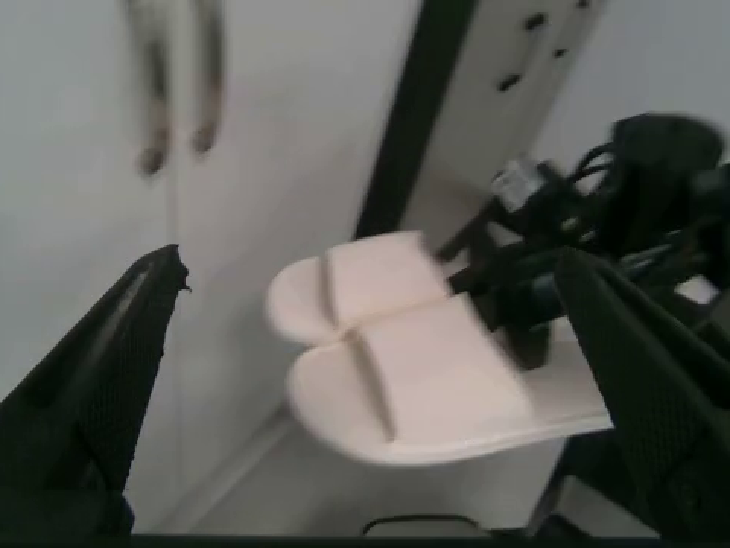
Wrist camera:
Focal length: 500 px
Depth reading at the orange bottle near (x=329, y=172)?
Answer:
Orange bottle not found.
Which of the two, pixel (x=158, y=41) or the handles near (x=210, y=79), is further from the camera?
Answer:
The handles near (x=210, y=79).
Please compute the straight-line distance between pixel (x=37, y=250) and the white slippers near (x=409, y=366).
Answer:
8.7 inches.
